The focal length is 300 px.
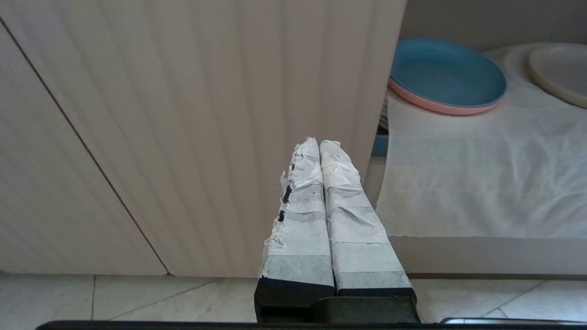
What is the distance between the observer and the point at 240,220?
52.1 cm

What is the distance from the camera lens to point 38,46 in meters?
0.31

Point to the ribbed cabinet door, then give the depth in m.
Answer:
(183, 115), 0.370 m

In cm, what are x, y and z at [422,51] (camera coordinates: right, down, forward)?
(23.0, -21.5, 53.6)

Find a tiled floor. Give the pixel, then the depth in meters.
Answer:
(138, 298), 0.711 meters

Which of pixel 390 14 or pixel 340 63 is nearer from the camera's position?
pixel 390 14

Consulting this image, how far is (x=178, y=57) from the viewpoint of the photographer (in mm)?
318

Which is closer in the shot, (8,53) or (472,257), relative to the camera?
(8,53)

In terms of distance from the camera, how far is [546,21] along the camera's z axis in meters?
0.61

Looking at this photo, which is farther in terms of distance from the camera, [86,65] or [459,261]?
[459,261]

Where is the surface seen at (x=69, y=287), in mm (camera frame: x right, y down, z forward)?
(-567, 293, 733)

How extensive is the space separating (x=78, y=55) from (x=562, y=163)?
66.4 centimetres

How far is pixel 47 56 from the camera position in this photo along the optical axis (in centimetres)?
32.1

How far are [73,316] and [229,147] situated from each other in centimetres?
64.0

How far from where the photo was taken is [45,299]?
28.17 inches

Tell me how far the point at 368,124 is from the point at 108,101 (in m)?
0.32

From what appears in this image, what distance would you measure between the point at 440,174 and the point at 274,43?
32.4 centimetres

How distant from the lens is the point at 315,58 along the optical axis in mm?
318

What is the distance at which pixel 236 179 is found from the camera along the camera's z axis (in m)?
0.45
